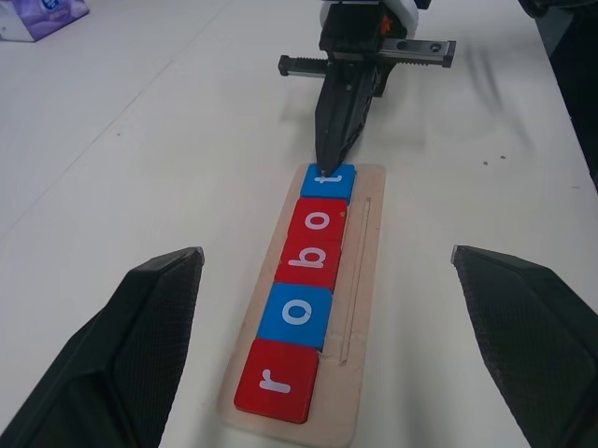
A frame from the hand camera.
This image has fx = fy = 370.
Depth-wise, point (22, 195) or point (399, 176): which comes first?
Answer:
point (399, 176)
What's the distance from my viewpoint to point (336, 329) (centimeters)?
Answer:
17.2
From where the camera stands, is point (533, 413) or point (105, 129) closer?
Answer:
point (533, 413)
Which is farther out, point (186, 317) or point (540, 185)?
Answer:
point (540, 185)
